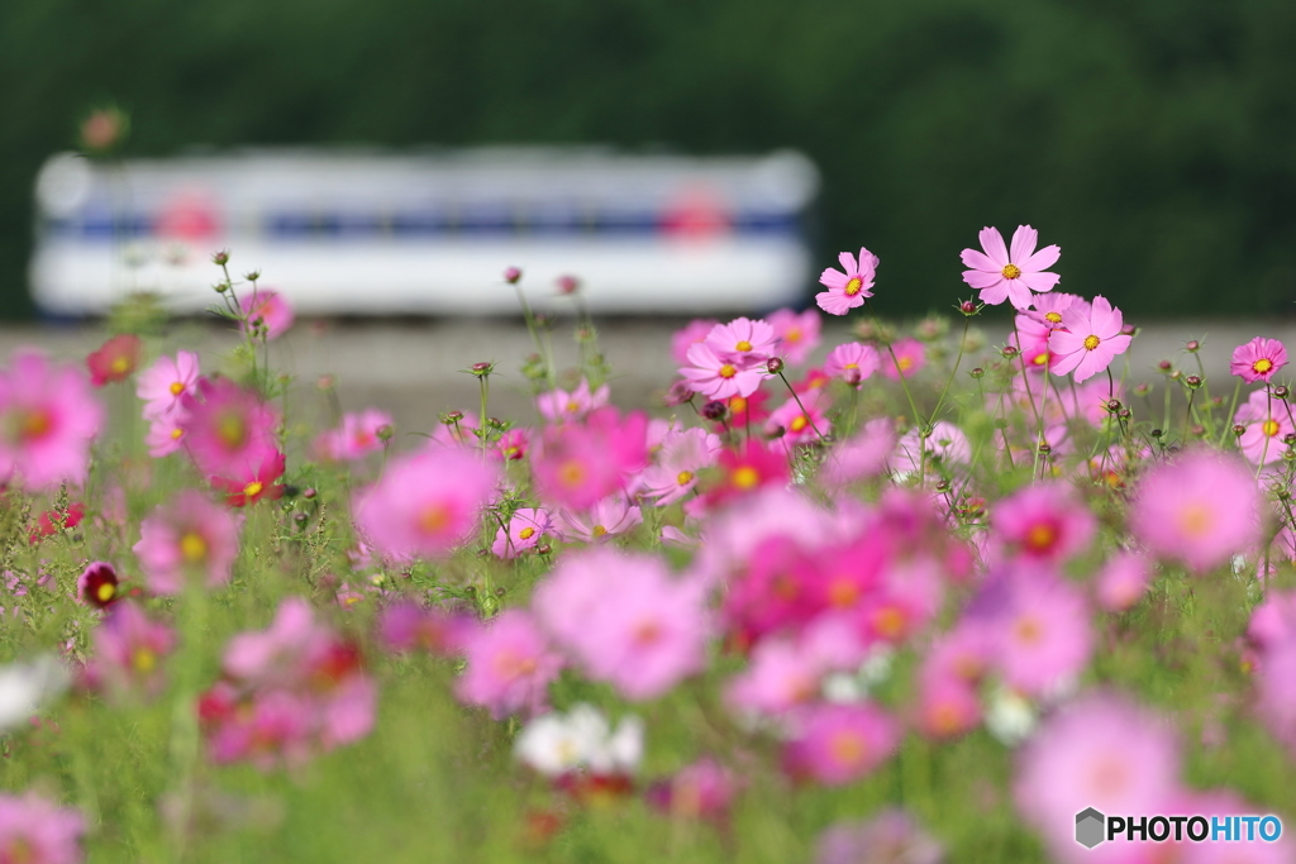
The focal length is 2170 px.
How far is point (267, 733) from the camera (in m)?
1.001
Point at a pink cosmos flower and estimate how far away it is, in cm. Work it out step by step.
Position in the image: (625, 619)
Edge pixels: (546, 581), (705, 660)
Size in the image = √((705 - 546)² + (660 - 581)²) = 178 px
Real size ≈ 7.7 cm
Depth = focal length · real size / size in the image = 2170 · 7.7 / 178 = 93.9 cm
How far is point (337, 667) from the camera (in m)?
1.009
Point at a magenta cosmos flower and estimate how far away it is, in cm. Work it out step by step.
Position in the image: (427, 502)
Edge pixels: (363, 533), (498, 469)
Size in the image = √((498 - 363)² + (533 - 469)²) = 149 px
Real size ≈ 6.8 cm
Depth = focal length · real size / size in the image = 2170 · 6.8 / 149 = 99.0 cm
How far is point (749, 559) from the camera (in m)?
0.953
